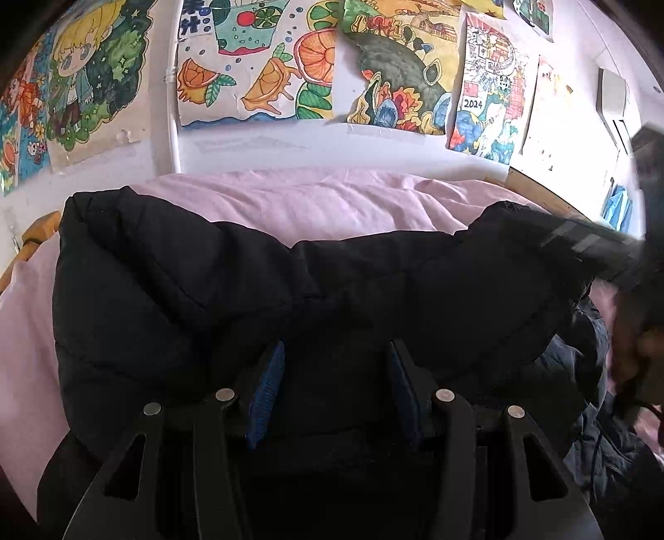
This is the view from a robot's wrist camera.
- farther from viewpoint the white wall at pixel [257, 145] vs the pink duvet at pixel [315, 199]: the white wall
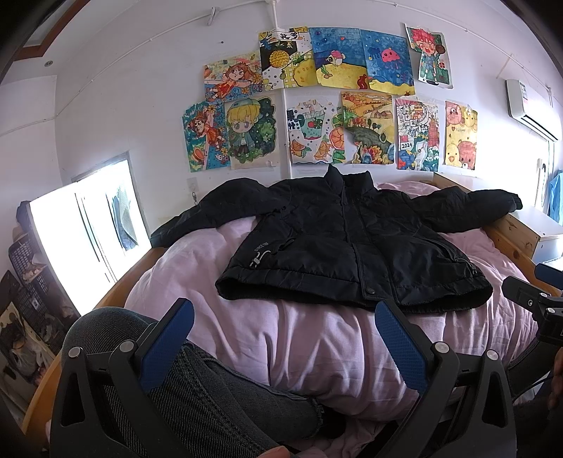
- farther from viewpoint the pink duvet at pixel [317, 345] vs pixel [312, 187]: pixel [312, 187]
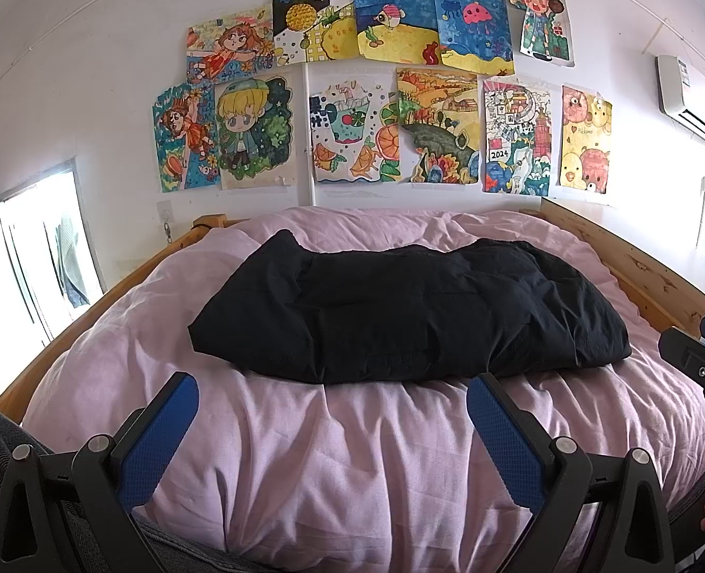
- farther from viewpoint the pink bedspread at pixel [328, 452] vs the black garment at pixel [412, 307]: the black garment
